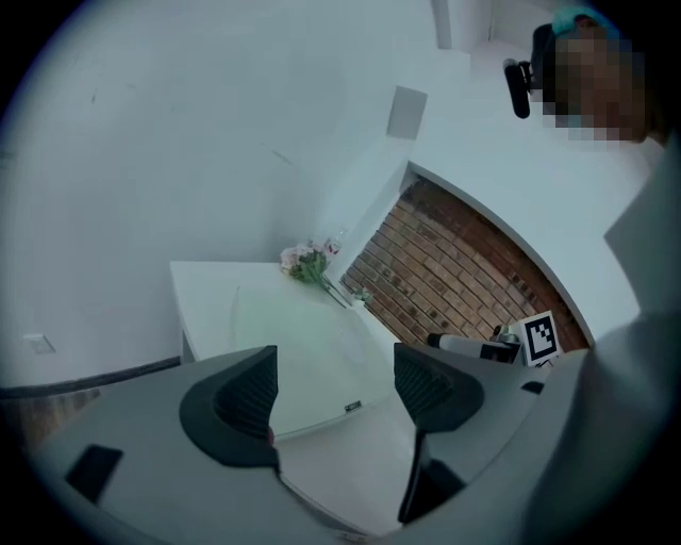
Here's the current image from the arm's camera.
Given pixel 310,396 and pixel 484,298, return the one farther from the camera.
pixel 484,298
How long would a straight line from pixel 227,149 to pixel 229,237 be in millimetres? Number only.
260
Of pixel 320,121 and pixel 227,149, which one is farther from the camera?
pixel 320,121
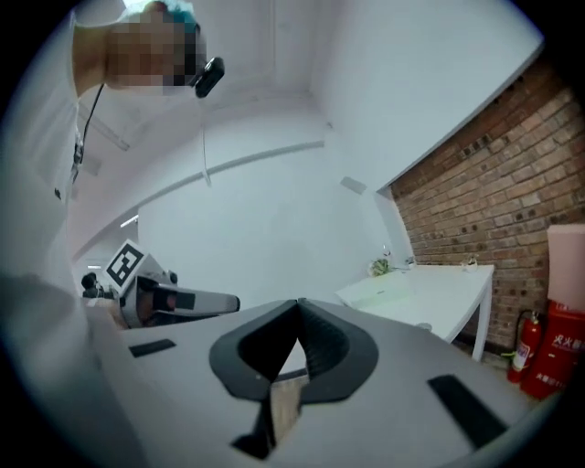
Given pixel 379,185 and pixel 326,131, return the one farther from the camera.
pixel 326,131
How long would a straight line from pixel 330,252 to pixel 379,185 be in millimetres? Number only.
746
Of pixel 292,165 and pixel 196,260, which one is farther from the camera?
pixel 292,165
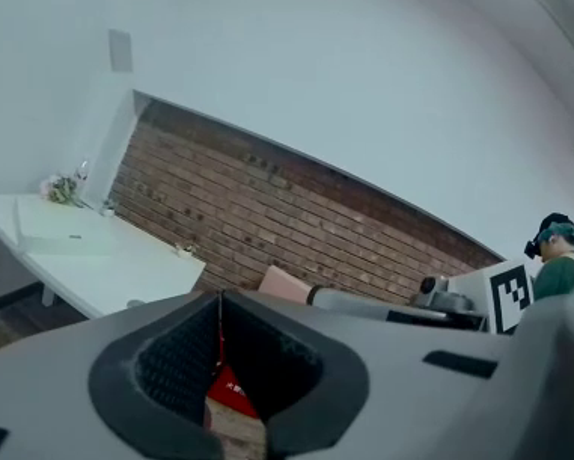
Given pixel 172,142 and pixel 181,103, return the one farther from the camera.
pixel 172,142
How long would a straight line from pixel 172,142 to pixel 350,62 be in millimetres? Number only.
1118
Of pixel 377,234 and pixel 140,68, which one is farther from the camera?
pixel 377,234
